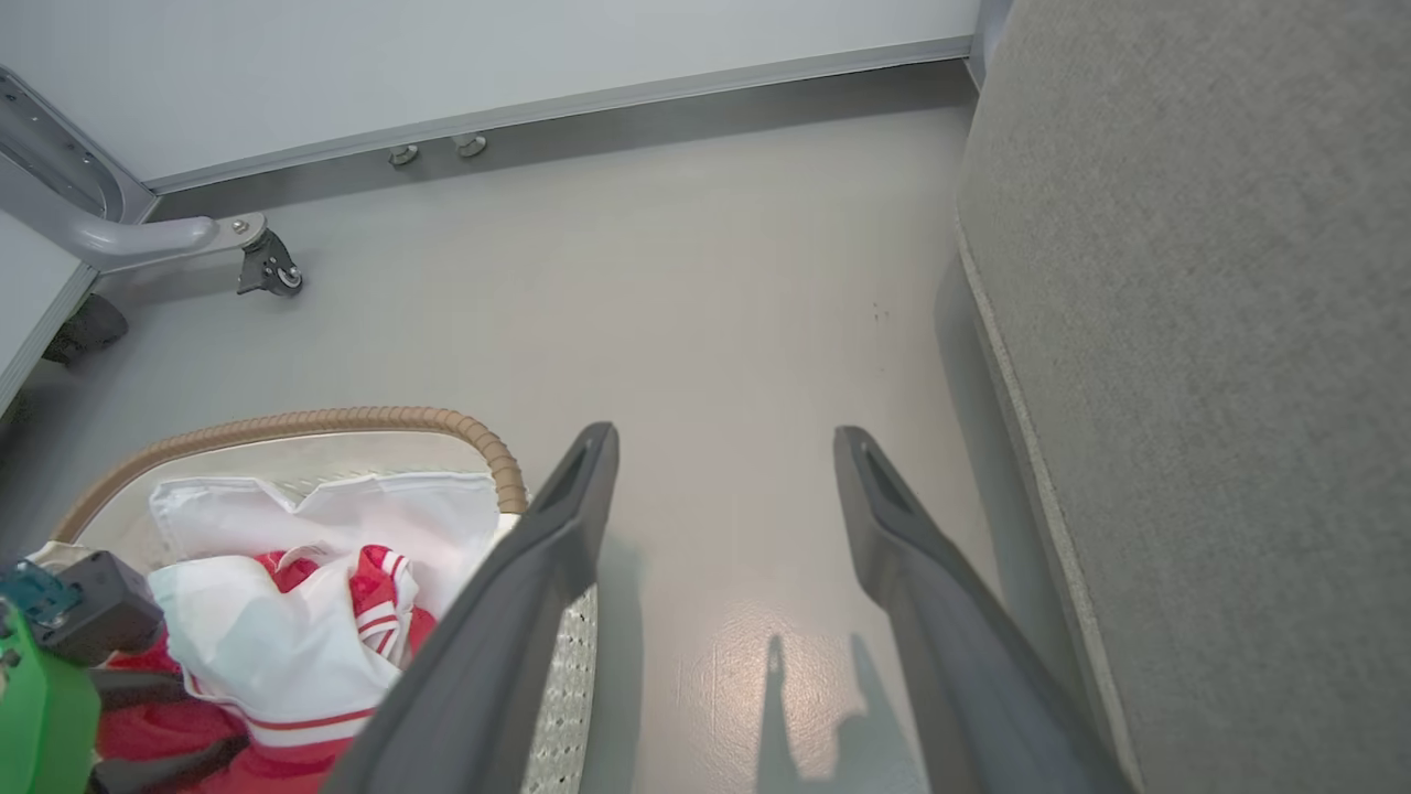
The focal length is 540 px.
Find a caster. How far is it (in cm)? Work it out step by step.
Position in the image: (266, 266)
Edges: (269, 292), (272, 231)
Span in the image = sqrt((272 - 269)**2 + (292 - 231)**2) = 61 px
Actual span ~ 6.4 cm
Distance = focal length * actual span / span in the image = 540 * 6.4 / 61 = 56.7 cm
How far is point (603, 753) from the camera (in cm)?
31.5
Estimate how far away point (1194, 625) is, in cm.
15.3
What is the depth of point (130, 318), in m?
0.613
